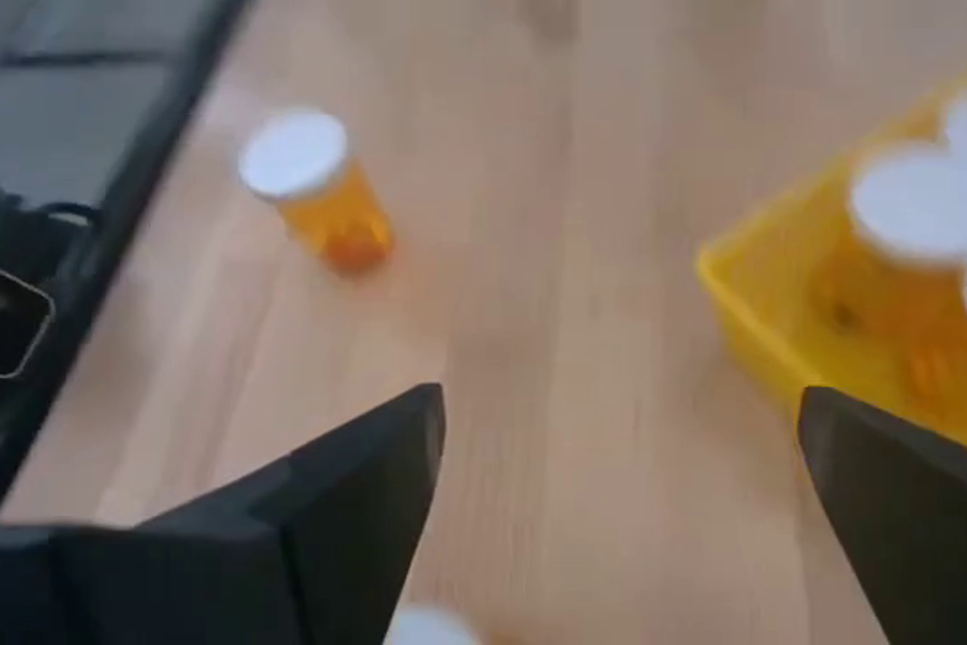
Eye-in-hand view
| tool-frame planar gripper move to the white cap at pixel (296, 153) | 0.119 meters to the left and 0.037 meters up. |
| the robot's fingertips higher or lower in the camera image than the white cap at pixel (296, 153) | Lower. |
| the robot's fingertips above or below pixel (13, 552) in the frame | Above. |
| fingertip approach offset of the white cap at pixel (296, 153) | 0.149 meters. |
